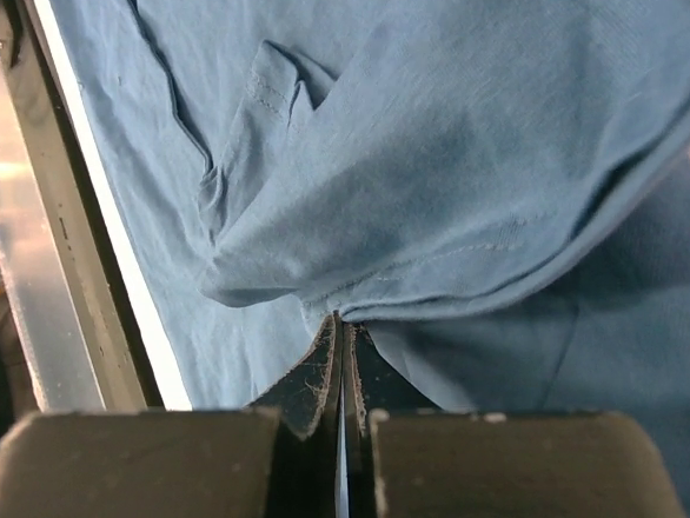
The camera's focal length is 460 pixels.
Comparing the point at 658,301 with the point at 318,424, the object at greater depth is the point at 658,301.
Comparing the point at 410,365 with the point at 83,163, the object at greater depth is the point at 83,163.
Comparing the point at 110,370 with the point at 358,248, the object at greater depth is the point at 110,370.
The straight-line distance between the point at 658,301 and the point at 358,248 is 7.4 centimetres.
Along the camera's viewing axis, the point at 98,387 is 47.0 centimetres out.
